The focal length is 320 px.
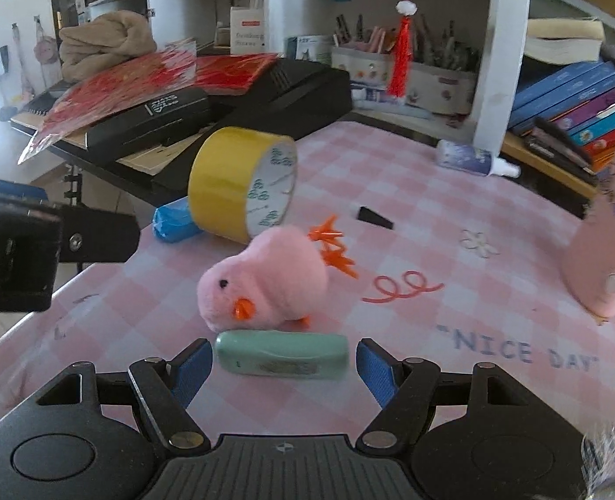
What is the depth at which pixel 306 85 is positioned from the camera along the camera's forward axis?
41.8 cm

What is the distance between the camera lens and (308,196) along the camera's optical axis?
30.2 centimetres

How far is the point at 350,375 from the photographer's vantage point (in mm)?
171

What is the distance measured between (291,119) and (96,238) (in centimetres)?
34.1

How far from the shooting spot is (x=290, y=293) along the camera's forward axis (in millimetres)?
170

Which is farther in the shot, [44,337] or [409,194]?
[409,194]

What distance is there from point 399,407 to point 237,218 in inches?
6.25

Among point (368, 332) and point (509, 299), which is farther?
point (509, 299)

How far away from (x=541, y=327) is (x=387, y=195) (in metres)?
0.189

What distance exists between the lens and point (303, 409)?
0.509ft

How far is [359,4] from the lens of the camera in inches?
23.35

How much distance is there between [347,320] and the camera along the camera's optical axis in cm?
20.0

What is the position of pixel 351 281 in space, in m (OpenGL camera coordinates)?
(0.030, -0.021, -0.225)

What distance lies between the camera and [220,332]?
167mm

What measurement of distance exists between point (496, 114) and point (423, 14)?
1.153 ft

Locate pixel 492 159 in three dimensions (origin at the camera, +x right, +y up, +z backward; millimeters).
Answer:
(233, 115, -356)

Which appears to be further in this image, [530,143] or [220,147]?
[530,143]

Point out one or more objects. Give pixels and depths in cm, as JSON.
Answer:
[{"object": "blue wrapper", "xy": [173, 223], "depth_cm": 22.5}, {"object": "pink checked table", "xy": [447, 221], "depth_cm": 28.9}, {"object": "mint green case", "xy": [281, 360], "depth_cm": 15.6}, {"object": "yellow tape roll", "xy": [241, 185], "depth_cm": 19.2}, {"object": "pink plush chick", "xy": [266, 278], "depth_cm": 16.7}]
